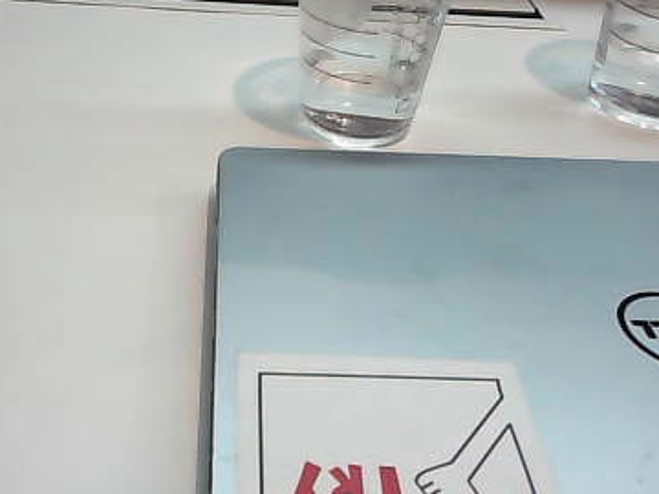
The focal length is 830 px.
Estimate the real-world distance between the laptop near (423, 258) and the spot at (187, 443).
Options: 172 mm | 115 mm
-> 115 mm
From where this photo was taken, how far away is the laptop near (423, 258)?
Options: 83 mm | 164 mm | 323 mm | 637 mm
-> 323 mm
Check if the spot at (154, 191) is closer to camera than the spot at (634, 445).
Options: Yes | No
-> No
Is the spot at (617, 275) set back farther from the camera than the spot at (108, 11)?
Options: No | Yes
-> No
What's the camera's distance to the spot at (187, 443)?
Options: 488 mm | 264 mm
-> 264 mm
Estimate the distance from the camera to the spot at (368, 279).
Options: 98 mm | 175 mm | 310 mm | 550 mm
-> 310 mm
